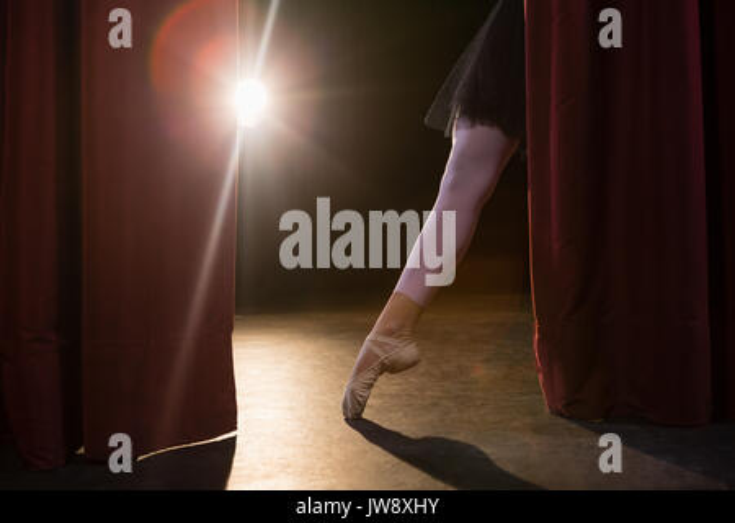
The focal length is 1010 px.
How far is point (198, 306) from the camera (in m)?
2.04
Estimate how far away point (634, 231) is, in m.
2.19
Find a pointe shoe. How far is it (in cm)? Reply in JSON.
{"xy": [376, 368], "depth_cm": 218.2}
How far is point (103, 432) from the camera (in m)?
1.95
